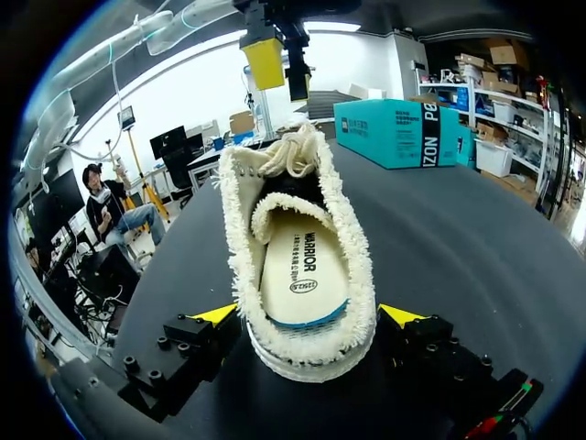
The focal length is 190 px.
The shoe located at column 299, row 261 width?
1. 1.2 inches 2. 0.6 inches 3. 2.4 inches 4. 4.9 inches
3

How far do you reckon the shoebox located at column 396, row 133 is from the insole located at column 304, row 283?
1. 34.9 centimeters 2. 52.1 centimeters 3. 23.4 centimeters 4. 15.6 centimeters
1

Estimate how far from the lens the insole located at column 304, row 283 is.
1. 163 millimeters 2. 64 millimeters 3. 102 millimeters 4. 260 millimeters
3

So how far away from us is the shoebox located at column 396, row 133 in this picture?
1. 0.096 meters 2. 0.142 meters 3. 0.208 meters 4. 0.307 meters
4

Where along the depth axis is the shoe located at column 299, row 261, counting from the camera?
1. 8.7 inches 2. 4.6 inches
2

